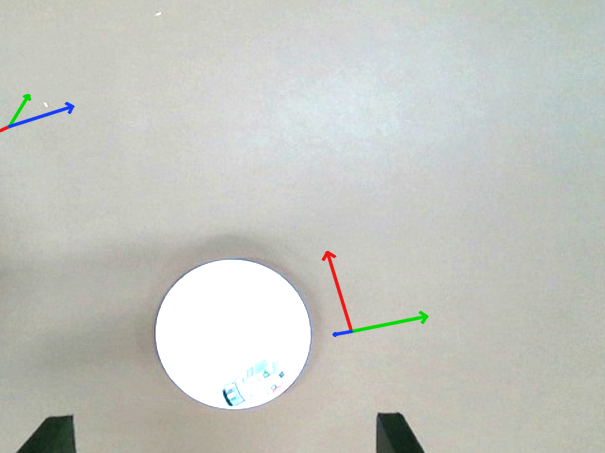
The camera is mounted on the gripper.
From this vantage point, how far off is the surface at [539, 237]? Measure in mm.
The camera's distance to the surface at [539, 237] comes out to 636 mm.
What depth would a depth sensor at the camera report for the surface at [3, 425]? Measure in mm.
The distance from the camera to the surface at [3, 425] is 609 mm.
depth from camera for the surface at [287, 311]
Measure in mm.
The surface at [287, 311] appears at a camera distance of 618 mm.
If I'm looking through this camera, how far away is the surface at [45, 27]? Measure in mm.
Along the camera's viewing axis, the surface at [45, 27] is 561 mm out.
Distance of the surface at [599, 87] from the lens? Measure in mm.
The camera is separated from the surface at [599, 87] by 621 mm.
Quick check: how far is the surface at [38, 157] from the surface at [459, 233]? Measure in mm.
From the surface at [38, 157] to the surface at [459, 233] it is 506 mm.
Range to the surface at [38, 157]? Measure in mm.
As far as I can tell, the surface at [38, 157] is 577 mm from the camera.
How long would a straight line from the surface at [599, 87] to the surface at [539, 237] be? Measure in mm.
The surface at [599, 87] and the surface at [539, 237] sit about 183 mm from each other.
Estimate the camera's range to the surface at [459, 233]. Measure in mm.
The depth of the surface at [459, 233] is 628 mm.
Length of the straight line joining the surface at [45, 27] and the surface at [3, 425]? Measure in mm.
The segment joining the surface at [45, 27] and the surface at [3, 425] has a length of 491 mm.
